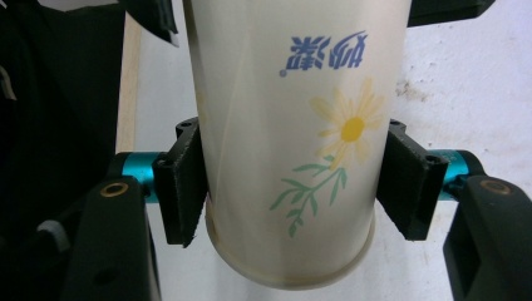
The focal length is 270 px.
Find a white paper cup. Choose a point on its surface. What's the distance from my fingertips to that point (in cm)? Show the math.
Where the fingertips would meet: at (287, 166), depth ≈ 11.2 cm
White paper cup: at (296, 59), depth ≈ 6.2 cm
Ahead = object depth - fingertip depth = 6.2 - 11.2 = -5.0 cm
Right of the fingertips ≈ -0.2 cm
Down from the fingertips ≈ -2.7 cm
Distance = √(ahead² + right² + down²) = √((-5.0)² + (-0.2)² + (-2.7)²) = 5.7 cm
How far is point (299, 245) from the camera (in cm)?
8.5
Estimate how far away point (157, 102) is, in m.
0.167
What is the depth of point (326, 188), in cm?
7.7
